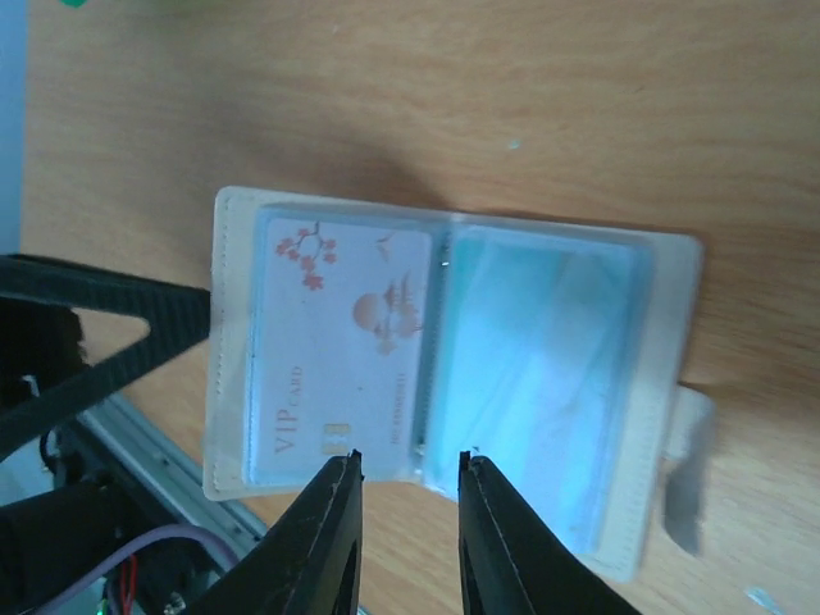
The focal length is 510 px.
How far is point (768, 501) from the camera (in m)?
0.129
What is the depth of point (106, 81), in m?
0.328
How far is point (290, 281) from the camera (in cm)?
15.6
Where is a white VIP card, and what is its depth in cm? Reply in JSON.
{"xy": [340, 295], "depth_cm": 16.1}
